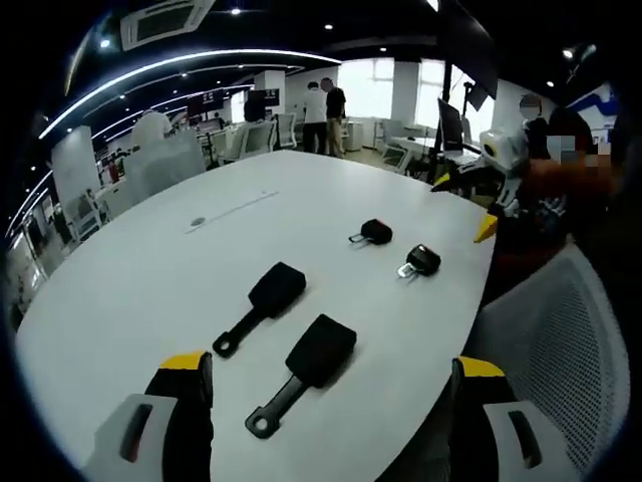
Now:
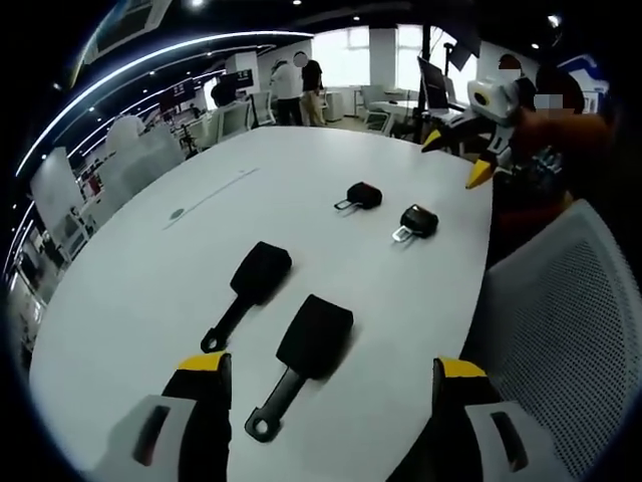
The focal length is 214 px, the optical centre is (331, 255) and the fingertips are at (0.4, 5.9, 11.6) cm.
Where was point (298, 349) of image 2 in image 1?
[305, 360]
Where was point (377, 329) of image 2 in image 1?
[378, 351]
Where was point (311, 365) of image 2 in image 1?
[315, 374]
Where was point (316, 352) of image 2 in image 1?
[321, 364]
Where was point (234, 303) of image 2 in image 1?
[249, 313]
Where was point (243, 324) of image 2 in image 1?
[255, 333]
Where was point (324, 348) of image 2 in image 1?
[328, 361]
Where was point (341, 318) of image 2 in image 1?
[346, 337]
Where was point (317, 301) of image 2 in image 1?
[327, 320]
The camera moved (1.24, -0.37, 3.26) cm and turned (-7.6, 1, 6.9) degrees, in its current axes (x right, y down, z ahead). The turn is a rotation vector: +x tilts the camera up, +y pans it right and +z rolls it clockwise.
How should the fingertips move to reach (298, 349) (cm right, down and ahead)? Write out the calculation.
In image 1: (305, 360)
Lens distortion: too large to triangulate
Estimated depth ≈ 17.7 cm
Right of the camera ≈ -3.0 cm
Down from the camera ≈ 8.5 cm
From the fingertips = (right, down, depth) - fingertips = (-3.0, 8.5, 17.7) - (0.4, 5.9, 11.6) = (-3.4, 2.6, 6.1) cm
Between the fingers? no
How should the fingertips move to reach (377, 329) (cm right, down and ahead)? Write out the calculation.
In image 1: (378, 351)
Lens distortion: too large to triangulate
Estimated depth ≈ 21.4 cm
Right of the camera ≈ 4.9 cm
Down from the camera ≈ 7.9 cm
From the fingertips = (right, down, depth) - fingertips = (4.9, 7.9, 21.4) - (0.4, 5.9, 11.6) = (4.5, 2.0, 9.8) cm
Between the fingers? no
